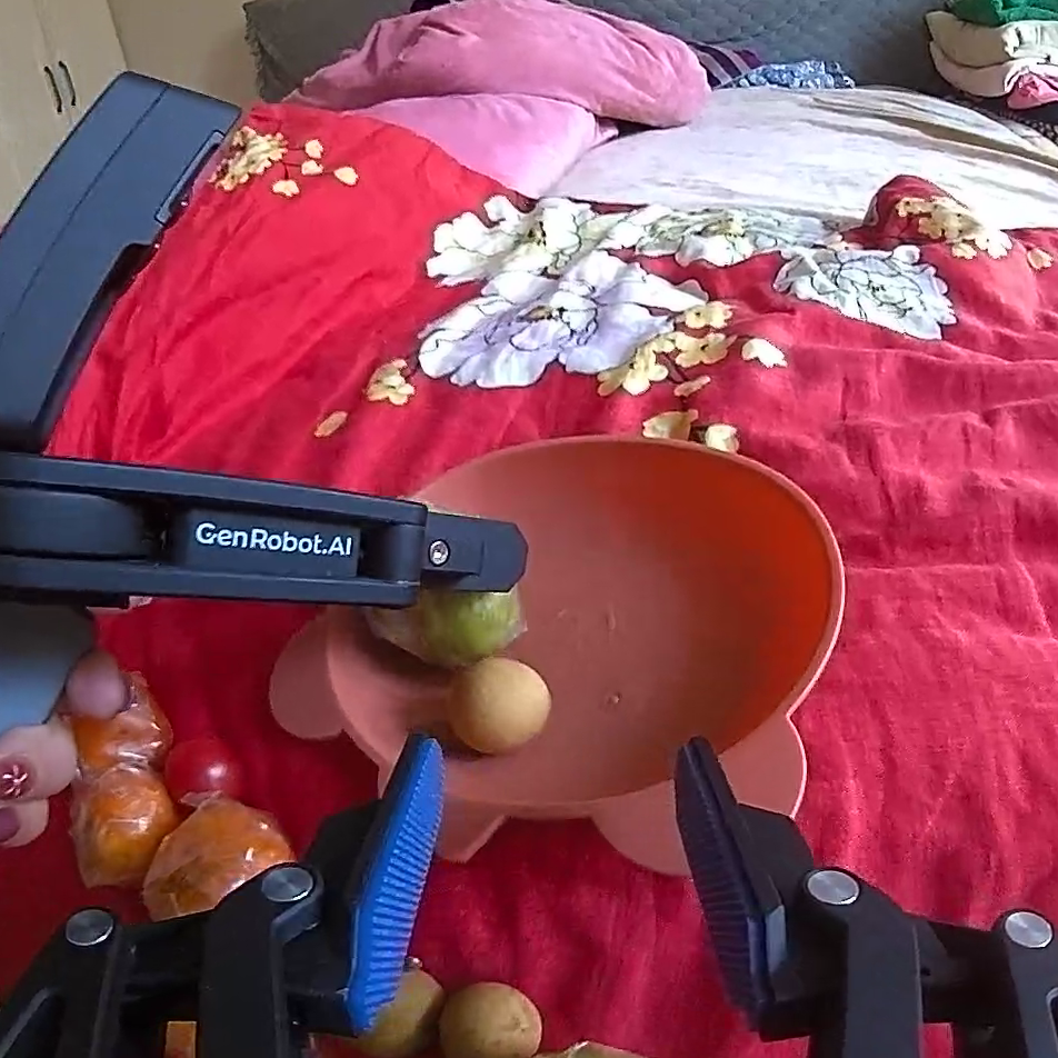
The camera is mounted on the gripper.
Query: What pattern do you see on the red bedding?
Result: It has a floral pattern with large whitish flowers and small yellow ones.
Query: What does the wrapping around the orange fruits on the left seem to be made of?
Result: It seems to be made of clear, thin plastic.
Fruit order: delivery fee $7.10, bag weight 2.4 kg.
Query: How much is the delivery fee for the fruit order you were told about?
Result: The delivery fee is $7.10.
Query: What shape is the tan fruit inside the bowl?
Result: Round, like a ball.
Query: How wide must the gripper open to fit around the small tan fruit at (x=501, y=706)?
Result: 1.1 in
